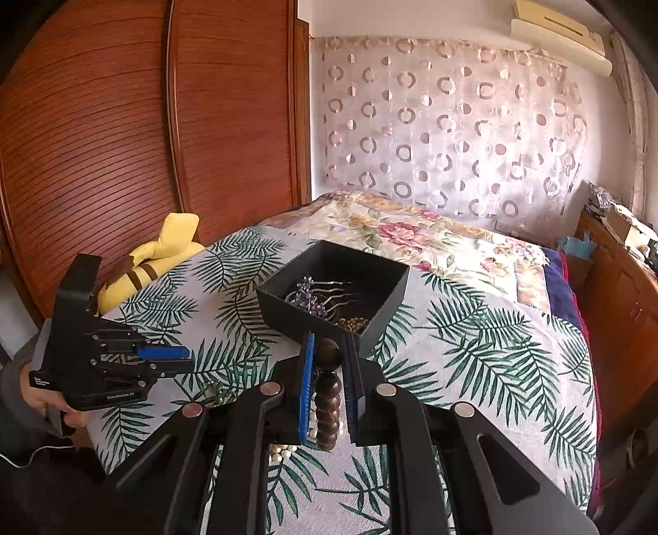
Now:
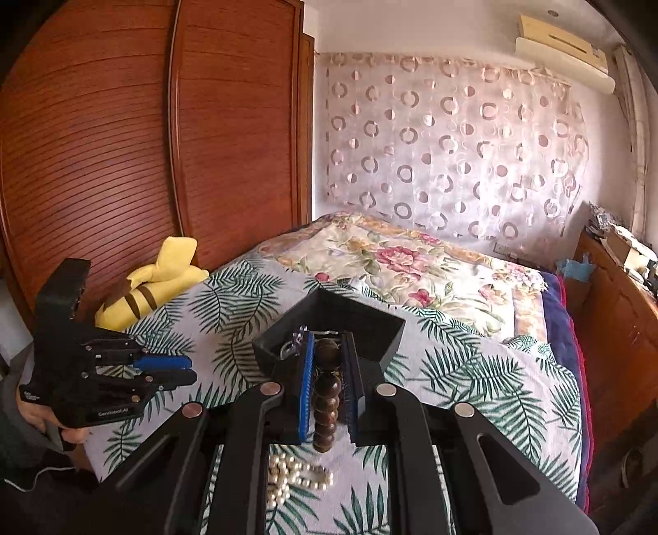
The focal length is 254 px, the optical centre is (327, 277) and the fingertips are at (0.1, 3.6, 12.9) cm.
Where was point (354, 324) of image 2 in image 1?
[358, 276]
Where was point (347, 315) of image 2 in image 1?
[350, 269]
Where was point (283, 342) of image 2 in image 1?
[288, 293]
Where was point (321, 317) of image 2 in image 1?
[325, 271]
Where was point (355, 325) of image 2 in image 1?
[359, 276]
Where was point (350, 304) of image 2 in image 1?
[353, 255]
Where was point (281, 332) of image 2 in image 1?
[285, 284]
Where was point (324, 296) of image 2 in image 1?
[328, 249]
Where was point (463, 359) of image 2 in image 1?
[469, 310]
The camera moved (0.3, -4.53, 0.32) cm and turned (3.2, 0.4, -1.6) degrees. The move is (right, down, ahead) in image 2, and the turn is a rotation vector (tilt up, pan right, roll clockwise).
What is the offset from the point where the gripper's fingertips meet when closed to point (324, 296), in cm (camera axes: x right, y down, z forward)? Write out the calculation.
In image 1: (328, 249)
Lens distortion: small
Corrected for the turn = (328, 249) rotated by (-3.2, -0.4, 1.6) degrees = (327, 263)
Parallax in y = 263 − 296 = -33 px
Pixels from centre = 263 − 277 = -14 px
Depth = (focal length × move down − pixels from centre × move ahead) / parallax = (254 × (-4.53) − (-14) × 0.32) / (-33) = (-1150.62 − (-4.48)) / (-33) = -1146.14 / (-33) = 34.7 cm
Right of the camera = (x − centre x) × depth / focal length = (324 − 327) × 34.7 / 254 = -0.4 cm
Down from the camera = (y − centre y) × depth / focal length = (296 − 277) × 34.7 / 254 = 2.6 cm
From the fingertips = (right, down, depth) − fingertips = (-0.4, 2.6, 34.7) − (0.1, 3.6, 12.9) = (-0.5, -1.0, 21.8) cm
Is that point where the fingertips would close? no
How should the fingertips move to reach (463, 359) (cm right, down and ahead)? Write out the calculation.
In image 1: (469, 310)
Lens distortion: too large to triangulate
Depth by eye ≈ 29.7 cm
Right of the camera ≈ 18.5 cm
Down from the camera ≈ 11.2 cm
From the fingertips = (right, down, depth) − fingertips = (18.5, 11.2, 29.7) − (0.1, 3.6, 12.9) = (18.4, 7.6, 16.8) cm
Is that point where the fingertips would close? no
